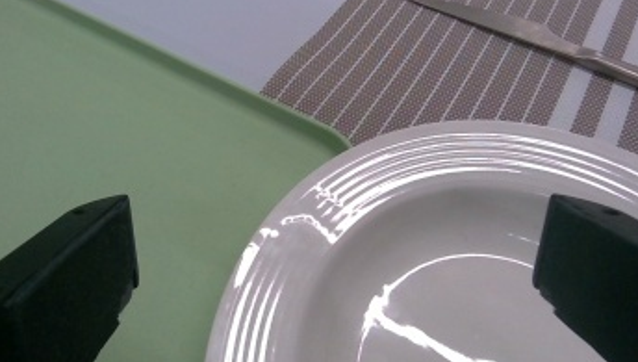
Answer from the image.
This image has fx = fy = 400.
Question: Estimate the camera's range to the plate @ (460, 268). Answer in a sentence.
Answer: It's 6.9 inches away.

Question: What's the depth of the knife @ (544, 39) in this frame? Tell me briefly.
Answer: Close to 10.2 inches.

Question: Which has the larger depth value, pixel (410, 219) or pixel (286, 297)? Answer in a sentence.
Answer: It would be pixel (410, 219).

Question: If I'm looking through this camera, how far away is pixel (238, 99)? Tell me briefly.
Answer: 9.4 inches.

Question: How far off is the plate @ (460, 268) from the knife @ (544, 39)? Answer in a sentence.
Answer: That's roughly 6.7 inches.

